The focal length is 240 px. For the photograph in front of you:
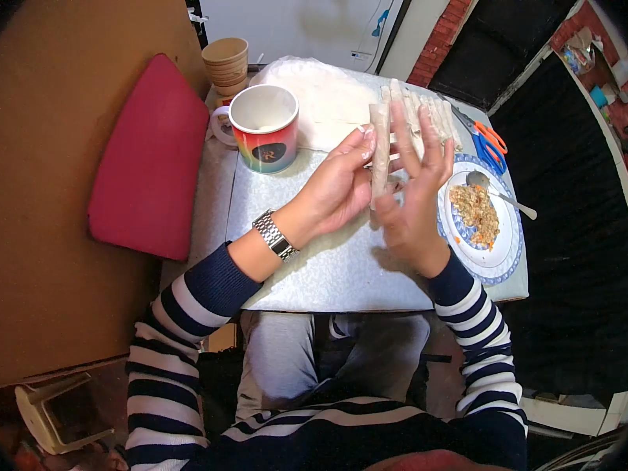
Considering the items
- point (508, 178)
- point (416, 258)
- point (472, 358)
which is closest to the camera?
point (416, 258)

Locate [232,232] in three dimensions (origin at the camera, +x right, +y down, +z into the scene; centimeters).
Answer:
(-10.3, -0.4, 29.5)

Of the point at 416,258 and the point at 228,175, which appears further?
the point at 228,175

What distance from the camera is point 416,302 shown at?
0.30 meters

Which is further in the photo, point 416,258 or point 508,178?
point 508,178

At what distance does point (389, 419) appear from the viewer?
21.3 cm

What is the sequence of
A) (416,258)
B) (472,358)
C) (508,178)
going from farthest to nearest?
(508,178)
(472,358)
(416,258)

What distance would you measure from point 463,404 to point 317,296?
0.25 meters

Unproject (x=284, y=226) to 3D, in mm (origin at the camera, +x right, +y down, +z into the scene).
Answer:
(-28, -9, 228)

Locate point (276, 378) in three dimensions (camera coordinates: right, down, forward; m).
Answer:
(-0.060, 0.237, 0.347)

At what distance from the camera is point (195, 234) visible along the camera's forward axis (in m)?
0.28

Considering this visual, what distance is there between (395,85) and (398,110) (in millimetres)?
259

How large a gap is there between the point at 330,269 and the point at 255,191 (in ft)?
0.46

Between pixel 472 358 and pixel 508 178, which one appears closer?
pixel 472 358

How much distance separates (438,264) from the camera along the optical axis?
24.1 centimetres

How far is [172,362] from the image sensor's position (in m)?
0.18

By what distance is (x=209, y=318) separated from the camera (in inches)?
8.82

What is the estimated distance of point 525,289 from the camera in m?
0.32

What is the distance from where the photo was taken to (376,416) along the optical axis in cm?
21.5

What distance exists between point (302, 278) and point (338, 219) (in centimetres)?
8.9

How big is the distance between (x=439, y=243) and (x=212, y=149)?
326 millimetres

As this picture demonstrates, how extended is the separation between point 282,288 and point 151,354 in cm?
17.1

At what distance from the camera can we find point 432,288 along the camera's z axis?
28.8cm
